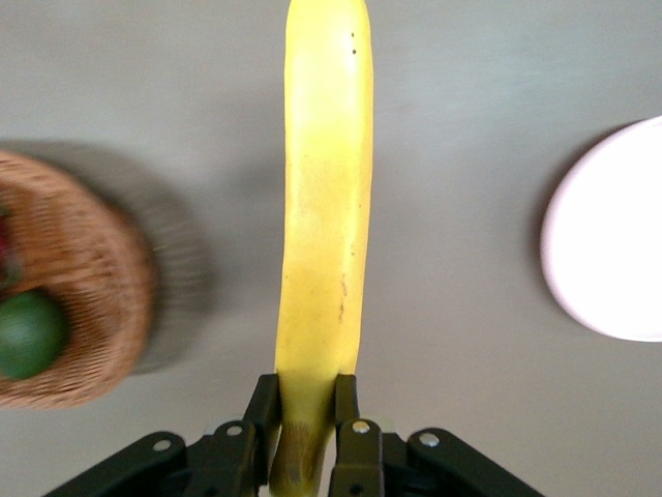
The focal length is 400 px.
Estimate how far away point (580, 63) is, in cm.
32.7
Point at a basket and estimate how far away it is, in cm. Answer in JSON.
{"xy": [83, 311], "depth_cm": 40.7}
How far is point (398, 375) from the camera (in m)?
0.420
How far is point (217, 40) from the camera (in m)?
0.345
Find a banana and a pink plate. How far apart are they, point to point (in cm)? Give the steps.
Banana: pixel (323, 207), depth: about 15.0 cm
Pink plate: pixel (620, 249), depth: about 35.5 cm
Offset in the image plane: about 26.1 cm
Depth offset = 35.5 - 15.0 = 20.5 cm
Distance = sqrt(offset in the image plane^2 + depth offset^2) = sqrt(26.1^2 + 20.5^2) = 33.2 cm
